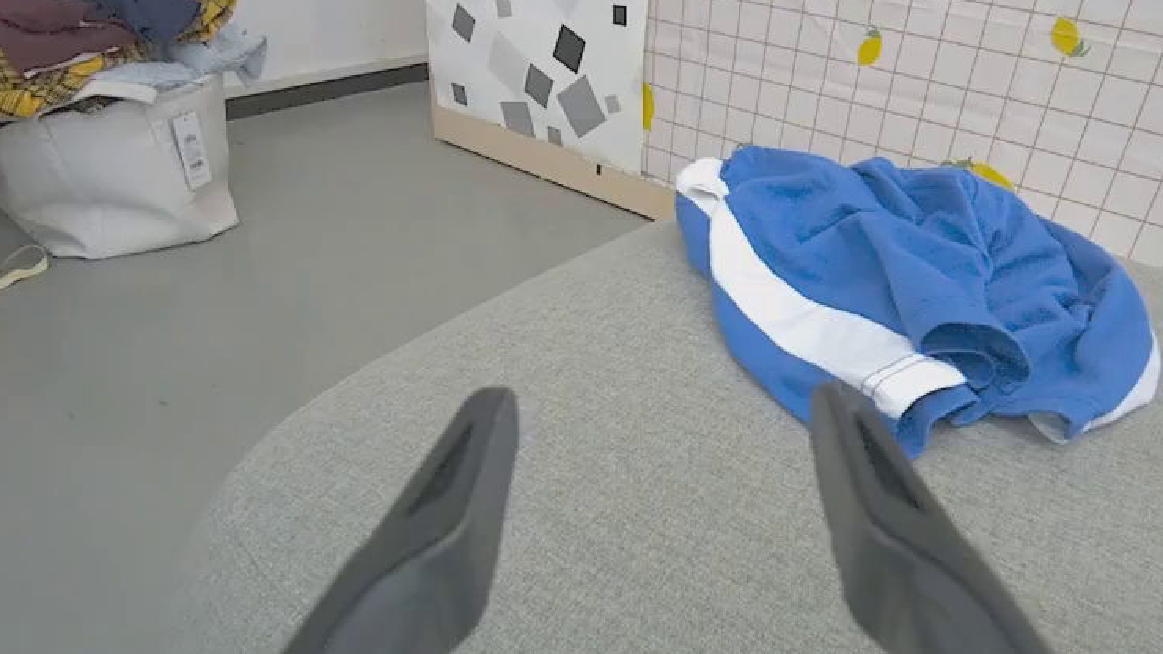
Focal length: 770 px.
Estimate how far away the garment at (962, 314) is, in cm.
34.4
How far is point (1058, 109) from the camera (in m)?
0.899
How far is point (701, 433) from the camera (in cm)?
31.6
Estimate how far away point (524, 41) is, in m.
1.349
